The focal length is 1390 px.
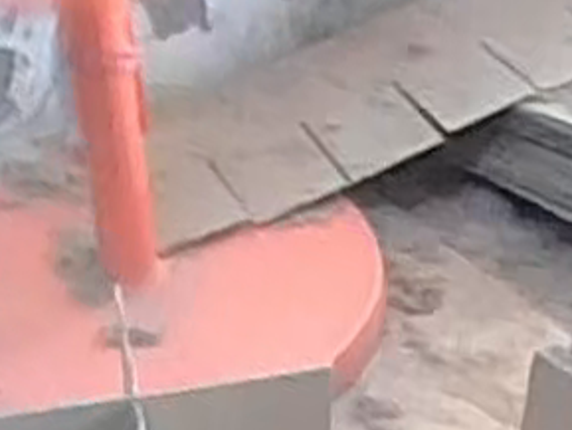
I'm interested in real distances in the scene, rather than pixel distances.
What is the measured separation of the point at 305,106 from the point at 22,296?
0.862ft

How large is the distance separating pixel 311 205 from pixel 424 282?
0.098 metres

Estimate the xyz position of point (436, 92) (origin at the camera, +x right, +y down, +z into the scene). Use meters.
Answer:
(0.106, -0.086, 0.988)

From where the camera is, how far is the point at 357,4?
3.661 feet

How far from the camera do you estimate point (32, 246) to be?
0.935 m

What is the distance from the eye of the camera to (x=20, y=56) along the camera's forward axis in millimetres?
981

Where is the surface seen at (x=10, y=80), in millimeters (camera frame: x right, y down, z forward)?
(-196, -96, 989)

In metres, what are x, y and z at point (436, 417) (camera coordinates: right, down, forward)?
(0.088, 0.118, 0.810)

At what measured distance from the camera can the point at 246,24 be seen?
42.12 inches

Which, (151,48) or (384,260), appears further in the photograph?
(151,48)

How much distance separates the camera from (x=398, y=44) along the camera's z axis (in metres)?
1.038

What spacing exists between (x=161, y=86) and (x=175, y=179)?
78 mm

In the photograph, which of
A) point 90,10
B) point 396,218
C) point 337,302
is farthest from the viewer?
point 396,218

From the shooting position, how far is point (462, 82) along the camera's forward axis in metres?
1.000

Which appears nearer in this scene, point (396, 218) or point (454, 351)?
point (454, 351)

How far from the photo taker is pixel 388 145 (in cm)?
99.7

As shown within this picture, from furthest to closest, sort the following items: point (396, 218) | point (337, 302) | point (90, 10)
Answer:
point (396, 218) → point (337, 302) → point (90, 10)

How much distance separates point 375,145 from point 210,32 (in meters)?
0.165

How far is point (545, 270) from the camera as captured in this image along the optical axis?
0.948m

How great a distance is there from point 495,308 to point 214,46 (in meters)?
0.322

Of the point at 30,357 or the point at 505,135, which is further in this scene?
the point at 505,135

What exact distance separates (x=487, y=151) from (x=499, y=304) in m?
0.137

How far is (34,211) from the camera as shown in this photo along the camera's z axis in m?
0.977
